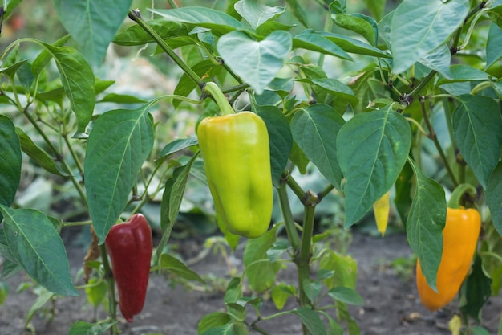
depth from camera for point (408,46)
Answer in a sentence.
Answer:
The camera is separated from point (408,46) by 74cm.
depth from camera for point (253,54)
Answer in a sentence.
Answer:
The camera is separated from point (253,54) by 73cm.
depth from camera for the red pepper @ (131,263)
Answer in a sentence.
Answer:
The camera is separated from the red pepper @ (131,263) by 103cm.
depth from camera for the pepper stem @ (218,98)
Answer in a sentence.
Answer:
The camera is separated from the pepper stem @ (218,98) by 83cm.
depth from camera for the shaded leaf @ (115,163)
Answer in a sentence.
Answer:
The camera is separated from the shaded leaf @ (115,163) by 82cm.
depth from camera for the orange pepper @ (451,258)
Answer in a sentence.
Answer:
The camera is separated from the orange pepper @ (451,258) by 106cm.
